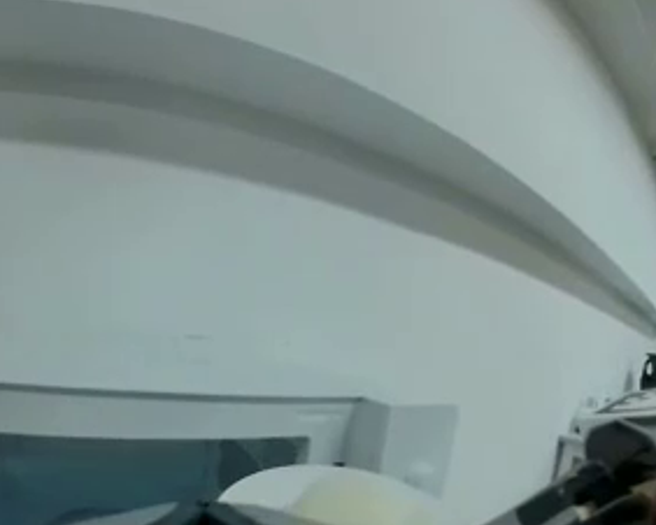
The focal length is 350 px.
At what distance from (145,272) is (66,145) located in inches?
9.62

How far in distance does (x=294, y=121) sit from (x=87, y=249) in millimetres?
460

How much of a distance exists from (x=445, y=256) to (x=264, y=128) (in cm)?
53.0

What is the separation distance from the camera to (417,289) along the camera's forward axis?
32.79 inches

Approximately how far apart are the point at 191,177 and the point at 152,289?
20.1cm

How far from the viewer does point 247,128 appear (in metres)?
0.63

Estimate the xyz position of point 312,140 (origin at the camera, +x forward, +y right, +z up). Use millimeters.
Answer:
(715, -23, 244)

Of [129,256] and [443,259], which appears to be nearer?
[129,256]

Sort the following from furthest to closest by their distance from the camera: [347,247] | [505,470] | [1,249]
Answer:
[505,470] > [347,247] > [1,249]

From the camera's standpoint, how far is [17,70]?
408mm

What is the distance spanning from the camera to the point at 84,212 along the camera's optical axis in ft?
1.46

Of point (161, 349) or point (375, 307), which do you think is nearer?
point (161, 349)

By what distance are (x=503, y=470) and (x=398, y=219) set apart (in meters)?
0.90

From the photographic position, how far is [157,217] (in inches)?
20.14

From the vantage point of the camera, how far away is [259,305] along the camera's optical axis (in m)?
0.59

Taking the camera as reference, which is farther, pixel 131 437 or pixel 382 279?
pixel 382 279

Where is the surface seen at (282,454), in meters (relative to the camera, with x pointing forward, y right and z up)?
(0.274, -0.032, -0.165)

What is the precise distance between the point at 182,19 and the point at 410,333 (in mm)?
726

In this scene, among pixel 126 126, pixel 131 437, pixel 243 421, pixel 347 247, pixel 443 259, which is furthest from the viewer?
pixel 443 259

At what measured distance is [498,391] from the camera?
1024 millimetres

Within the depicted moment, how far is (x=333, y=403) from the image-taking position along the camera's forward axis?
265mm

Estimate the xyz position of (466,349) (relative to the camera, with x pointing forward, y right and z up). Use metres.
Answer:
(0.929, 0.370, -0.215)

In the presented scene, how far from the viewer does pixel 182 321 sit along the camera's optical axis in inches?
20.11
